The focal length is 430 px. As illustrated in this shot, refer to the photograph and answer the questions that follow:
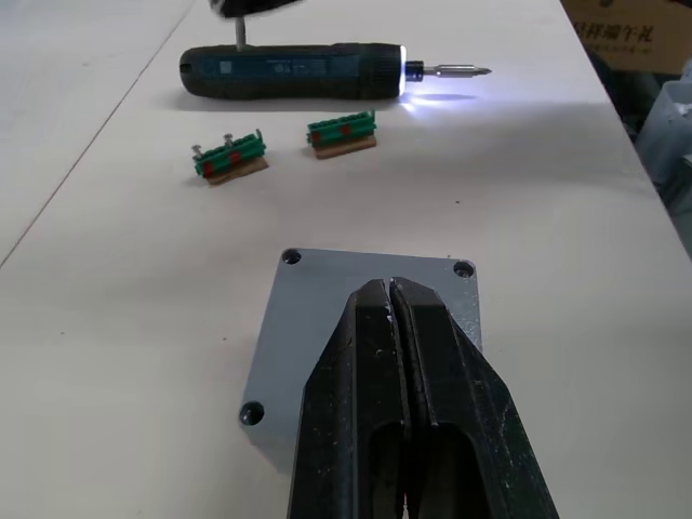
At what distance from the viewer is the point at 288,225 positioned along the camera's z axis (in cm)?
25.7

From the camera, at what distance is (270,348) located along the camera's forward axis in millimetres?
147

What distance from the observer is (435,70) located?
1.098 ft

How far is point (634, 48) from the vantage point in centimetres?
106.3

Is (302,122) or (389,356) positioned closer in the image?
(389,356)

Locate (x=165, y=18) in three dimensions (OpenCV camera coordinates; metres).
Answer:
(-0.195, -0.257, 0.452)

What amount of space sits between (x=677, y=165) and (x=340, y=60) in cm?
111.3

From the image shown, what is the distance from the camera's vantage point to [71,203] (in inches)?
11.11

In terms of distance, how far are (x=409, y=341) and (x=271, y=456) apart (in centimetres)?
13.2

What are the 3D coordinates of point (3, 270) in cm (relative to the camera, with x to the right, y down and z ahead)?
(-20.5, 0.8, 25.0)

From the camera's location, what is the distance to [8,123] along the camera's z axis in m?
0.345

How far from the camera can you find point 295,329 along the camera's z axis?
0.493ft

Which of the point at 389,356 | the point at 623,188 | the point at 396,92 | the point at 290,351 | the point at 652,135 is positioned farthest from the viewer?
the point at 652,135

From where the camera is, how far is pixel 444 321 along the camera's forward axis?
72mm

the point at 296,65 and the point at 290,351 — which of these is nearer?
the point at 290,351

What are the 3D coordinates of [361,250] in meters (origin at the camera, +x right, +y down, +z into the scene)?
(0.008, -0.004, 0.241)

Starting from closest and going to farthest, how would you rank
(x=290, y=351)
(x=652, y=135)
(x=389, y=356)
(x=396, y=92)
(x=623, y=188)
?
1. (x=389, y=356)
2. (x=290, y=351)
3. (x=623, y=188)
4. (x=396, y=92)
5. (x=652, y=135)

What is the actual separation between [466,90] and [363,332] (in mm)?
309

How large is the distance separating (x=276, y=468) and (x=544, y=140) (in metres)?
0.262

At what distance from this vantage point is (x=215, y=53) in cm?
31.2

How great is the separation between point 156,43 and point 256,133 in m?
0.201

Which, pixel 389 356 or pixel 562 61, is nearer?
pixel 389 356

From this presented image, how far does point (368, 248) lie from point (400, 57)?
0.153 m
